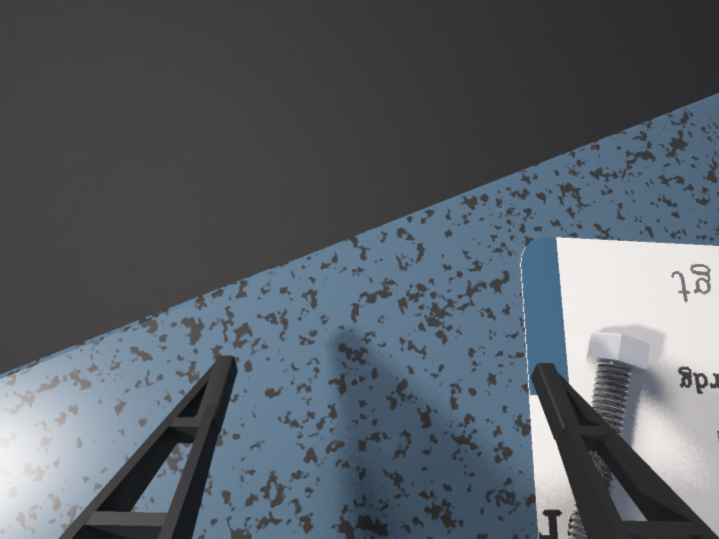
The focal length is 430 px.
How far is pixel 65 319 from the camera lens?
0.932 meters

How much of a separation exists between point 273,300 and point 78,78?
122.3 cm

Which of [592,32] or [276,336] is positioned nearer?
[276,336]

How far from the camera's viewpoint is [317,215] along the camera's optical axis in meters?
1.039

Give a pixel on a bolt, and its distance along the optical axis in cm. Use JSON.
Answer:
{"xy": [610, 392], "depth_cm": 15.2}

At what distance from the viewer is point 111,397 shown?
0.488 feet

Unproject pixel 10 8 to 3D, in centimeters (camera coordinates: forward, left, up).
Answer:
(109.2, 89.0, 66.6)

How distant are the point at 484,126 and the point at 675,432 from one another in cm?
109.3

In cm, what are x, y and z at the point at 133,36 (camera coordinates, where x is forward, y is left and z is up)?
(110.5, 58.4, 60.2)

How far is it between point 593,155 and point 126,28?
129.4 cm

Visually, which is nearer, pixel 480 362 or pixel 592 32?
pixel 480 362

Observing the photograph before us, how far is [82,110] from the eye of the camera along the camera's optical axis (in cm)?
104.6

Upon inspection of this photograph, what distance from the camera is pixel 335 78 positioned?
3.711 ft

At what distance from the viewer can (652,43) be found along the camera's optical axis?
4.118 ft

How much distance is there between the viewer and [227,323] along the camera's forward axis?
158 millimetres

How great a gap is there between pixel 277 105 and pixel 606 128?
2.926ft

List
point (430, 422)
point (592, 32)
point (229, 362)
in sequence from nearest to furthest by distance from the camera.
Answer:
1. point (229, 362)
2. point (430, 422)
3. point (592, 32)

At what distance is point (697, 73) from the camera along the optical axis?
124.5 centimetres
